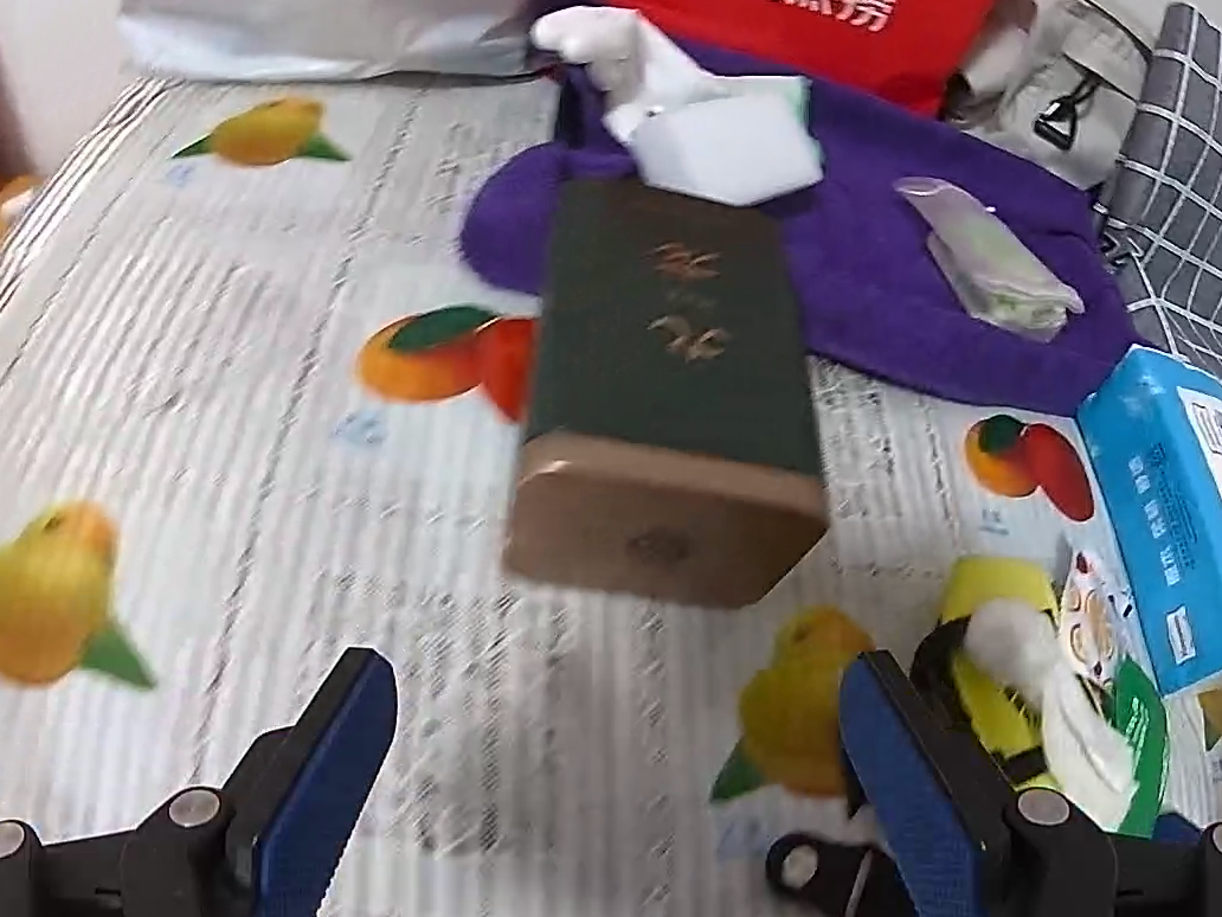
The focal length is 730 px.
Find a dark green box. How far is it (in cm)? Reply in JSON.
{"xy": [671, 370], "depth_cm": 18.8}
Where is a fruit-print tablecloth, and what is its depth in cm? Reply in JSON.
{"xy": [180, 383], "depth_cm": 22.1}
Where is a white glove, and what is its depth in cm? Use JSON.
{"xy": [630, 55], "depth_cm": 32.5}
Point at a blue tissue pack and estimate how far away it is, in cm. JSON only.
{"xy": [1195, 499], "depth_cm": 24.0}
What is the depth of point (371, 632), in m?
0.20
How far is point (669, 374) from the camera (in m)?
0.19
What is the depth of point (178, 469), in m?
0.20
